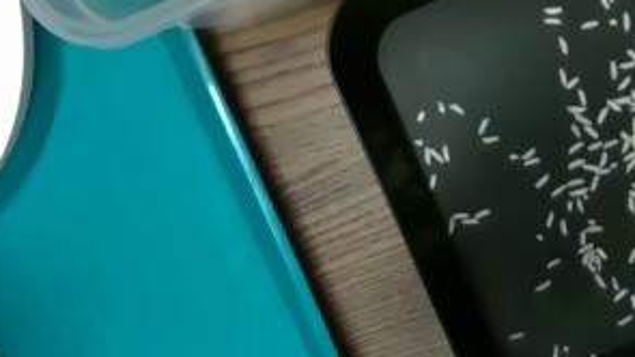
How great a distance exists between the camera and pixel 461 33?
251mm

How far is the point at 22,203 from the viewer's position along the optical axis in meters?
0.30

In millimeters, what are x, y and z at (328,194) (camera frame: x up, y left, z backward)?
(-6, -5, -273)

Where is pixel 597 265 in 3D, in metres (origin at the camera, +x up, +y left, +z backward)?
(-0.033, -0.106, -0.251)

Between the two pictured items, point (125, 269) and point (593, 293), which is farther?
point (125, 269)

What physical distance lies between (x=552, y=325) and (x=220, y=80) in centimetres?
15.8

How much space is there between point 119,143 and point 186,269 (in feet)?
0.18

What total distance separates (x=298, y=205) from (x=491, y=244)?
7.6 centimetres

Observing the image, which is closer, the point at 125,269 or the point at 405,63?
the point at 405,63

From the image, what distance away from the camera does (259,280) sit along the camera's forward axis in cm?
28.1

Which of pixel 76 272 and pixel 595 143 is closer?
pixel 595 143

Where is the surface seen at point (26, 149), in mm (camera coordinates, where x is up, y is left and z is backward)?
(11, 111, -294)

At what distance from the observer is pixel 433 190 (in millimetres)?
261

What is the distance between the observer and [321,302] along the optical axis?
0.918 ft

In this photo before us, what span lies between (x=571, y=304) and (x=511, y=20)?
0.357ft

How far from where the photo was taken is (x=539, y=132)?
0.818 feet

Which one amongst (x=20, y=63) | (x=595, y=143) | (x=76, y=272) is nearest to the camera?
(x=595, y=143)

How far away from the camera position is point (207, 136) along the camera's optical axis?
27.7 centimetres

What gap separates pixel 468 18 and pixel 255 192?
10.0cm

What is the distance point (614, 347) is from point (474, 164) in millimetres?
90

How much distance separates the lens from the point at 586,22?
24.1cm

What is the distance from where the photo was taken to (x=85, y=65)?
11.20 inches

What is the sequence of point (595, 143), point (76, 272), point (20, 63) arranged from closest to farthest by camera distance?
point (595, 143), point (20, 63), point (76, 272)
